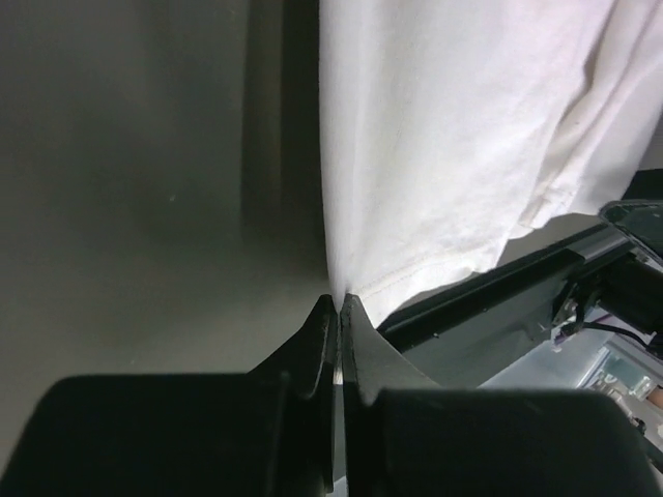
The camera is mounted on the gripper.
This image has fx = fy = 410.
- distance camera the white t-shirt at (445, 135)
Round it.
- approximately 16 cm
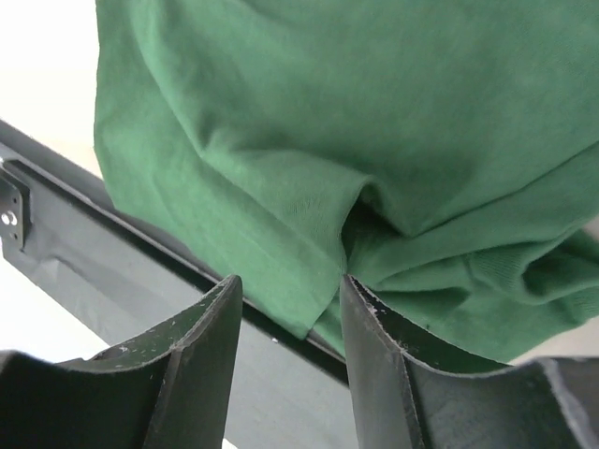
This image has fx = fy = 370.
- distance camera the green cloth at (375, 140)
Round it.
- approximately 18 cm
